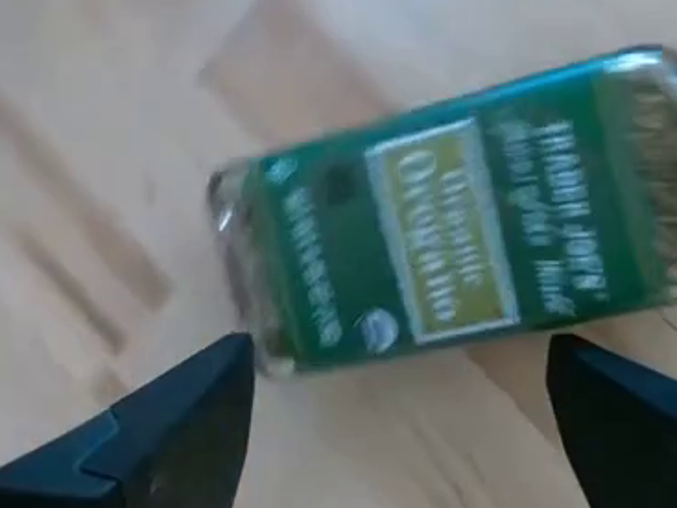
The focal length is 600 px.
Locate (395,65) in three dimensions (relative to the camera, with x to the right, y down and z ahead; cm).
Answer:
(1.4, -4.4, 14.1)

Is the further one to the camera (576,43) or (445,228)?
(576,43)

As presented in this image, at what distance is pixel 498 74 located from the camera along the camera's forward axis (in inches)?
5.33

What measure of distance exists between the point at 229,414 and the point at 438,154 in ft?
0.174

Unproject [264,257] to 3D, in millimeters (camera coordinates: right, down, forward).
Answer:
(-13, 1, 110)

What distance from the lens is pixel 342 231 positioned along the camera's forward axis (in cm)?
10.5

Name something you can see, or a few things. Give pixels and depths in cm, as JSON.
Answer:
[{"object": "spice jar", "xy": [522, 224], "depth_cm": 9.7}]

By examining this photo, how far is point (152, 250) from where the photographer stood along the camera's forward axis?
162mm

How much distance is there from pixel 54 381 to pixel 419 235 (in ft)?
0.417

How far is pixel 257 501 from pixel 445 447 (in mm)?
54

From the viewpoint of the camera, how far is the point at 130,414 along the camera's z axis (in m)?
0.073

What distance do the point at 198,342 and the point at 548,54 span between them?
112 millimetres

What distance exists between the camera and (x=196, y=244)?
15.8 centimetres

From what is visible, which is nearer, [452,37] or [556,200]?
[556,200]

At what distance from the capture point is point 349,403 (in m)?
0.152

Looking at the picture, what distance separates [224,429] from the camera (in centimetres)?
8.8

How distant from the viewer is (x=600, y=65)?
92 millimetres

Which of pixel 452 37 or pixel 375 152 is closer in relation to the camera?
pixel 375 152
